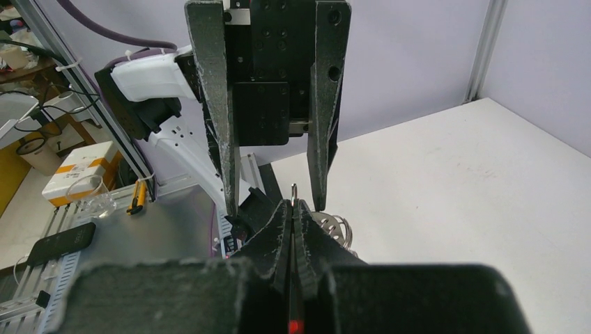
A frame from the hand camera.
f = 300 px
i need the depth for the point at 427,89
Use centimetres. Answer in JSON.
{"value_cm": 89.6}
i need the depth for the point at 317,89
Use centimetres. Answer in JSON.
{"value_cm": 18.0}
i need the depth for the point at 366,207
Use centimetres. Answer in JSON.
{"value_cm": 67.6}
i need the depth for the point at 191,90
Use centimetres. Answer in JSON.
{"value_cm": 35.1}
i need the depth for the point at 318,120
Use centimetres. Answer in JSON.
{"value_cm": 17.7}
i need the depth for the point at 313,254
Use centimetres. Answer in JSON.
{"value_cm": 8.2}
